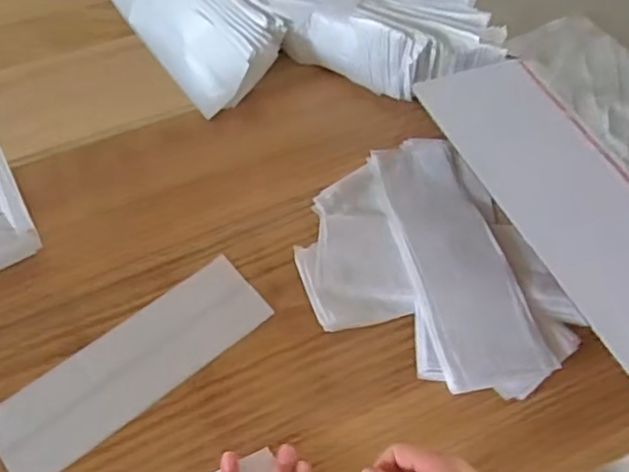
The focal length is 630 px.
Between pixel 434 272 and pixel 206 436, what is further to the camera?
pixel 434 272

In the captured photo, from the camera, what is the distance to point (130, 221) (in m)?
0.593

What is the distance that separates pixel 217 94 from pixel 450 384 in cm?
38.0

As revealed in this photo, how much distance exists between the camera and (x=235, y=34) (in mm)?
671

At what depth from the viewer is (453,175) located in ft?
2.139

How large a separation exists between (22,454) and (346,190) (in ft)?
1.214

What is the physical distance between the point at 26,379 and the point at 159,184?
223 millimetres

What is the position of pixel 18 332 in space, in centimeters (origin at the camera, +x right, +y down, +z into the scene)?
(-26.4, 8.6, 53.5)

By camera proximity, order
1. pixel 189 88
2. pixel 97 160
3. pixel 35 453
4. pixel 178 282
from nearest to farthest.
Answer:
1. pixel 35 453
2. pixel 178 282
3. pixel 97 160
4. pixel 189 88

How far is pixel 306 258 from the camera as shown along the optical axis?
0.585 meters

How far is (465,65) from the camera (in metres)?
0.651

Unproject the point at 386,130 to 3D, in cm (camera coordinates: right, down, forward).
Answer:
(7.7, -11.3, 68.6)

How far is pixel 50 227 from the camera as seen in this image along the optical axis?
574 mm

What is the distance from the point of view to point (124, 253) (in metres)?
0.580

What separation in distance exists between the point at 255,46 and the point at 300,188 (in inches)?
6.35

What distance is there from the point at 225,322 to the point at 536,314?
27.6cm

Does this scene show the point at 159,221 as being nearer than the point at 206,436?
No

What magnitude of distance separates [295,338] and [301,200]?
0.488 feet

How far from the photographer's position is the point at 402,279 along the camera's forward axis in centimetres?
58.0

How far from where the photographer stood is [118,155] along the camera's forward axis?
2.046ft

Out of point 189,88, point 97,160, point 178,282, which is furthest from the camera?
point 189,88

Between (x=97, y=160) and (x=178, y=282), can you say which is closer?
(x=178, y=282)

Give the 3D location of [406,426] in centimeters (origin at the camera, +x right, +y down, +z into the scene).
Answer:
(7.4, 15.6, 52.2)
